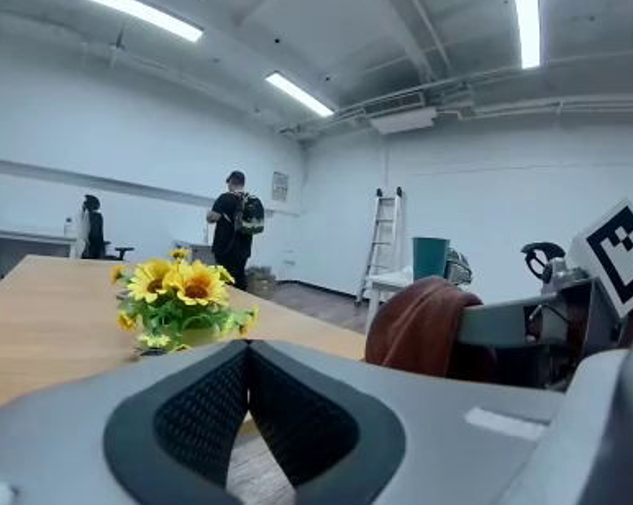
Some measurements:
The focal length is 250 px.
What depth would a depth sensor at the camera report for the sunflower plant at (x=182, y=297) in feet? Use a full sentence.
Looking through the camera, the sunflower plant at (x=182, y=297) is about 1 foot away.
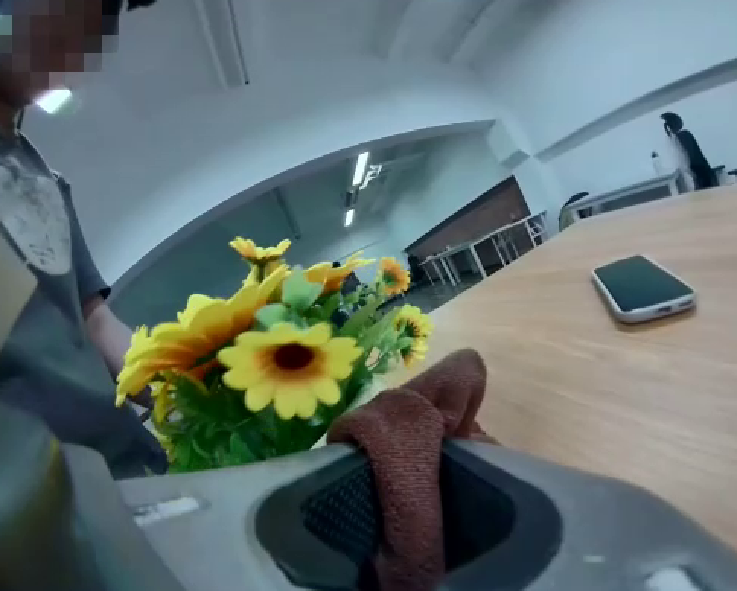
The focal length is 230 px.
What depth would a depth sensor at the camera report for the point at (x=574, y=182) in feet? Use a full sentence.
Looking through the camera, the point at (x=574, y=182) is about 6 feet away.
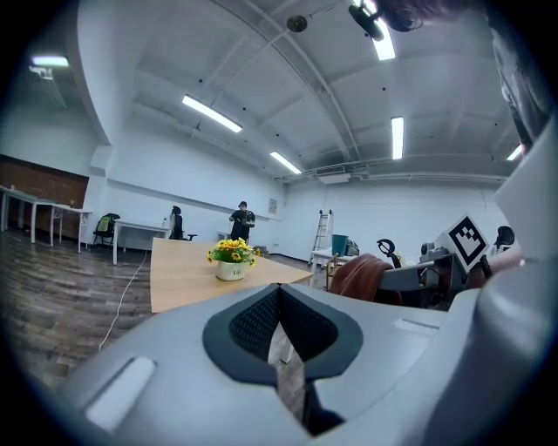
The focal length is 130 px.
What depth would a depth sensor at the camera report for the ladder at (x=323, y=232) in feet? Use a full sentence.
Looking through the camera, the ladder at (x=323, y=232) is about 14 feet away.
